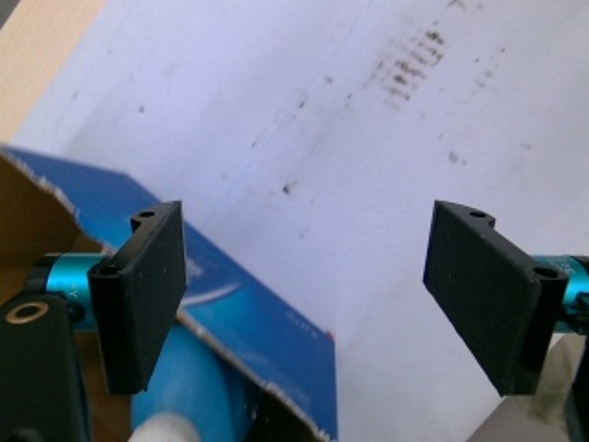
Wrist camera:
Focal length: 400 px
What distance is the spot at (6, 185) from the camera at? Answer: Estimated at 24.9 centimetres.
Please report the distance between the lens and the spot at (98, 100). Answer: Its depth is about 36.7 centimetres.
I need to know which is nearer the camera, the spot at (378, 172) or the spot at (32, 378). Answer: The spot at (32, 378).
From the camera, how far is the spot at (39, 400)? Answer: 4.9 centimetres.
From where this photo was taken, how far away is the spot at (343, 258)? Answer: The spot at (343, 258) sits about 35.6 centimetres away.
How far is the spot at (240, 225) from where the picture was taken? Answer: 36.1 centimetres or so.
From the spot at (378, 172), how far is the spot at (32, 378)? Answer: Best guess: 32.5 centimetres.
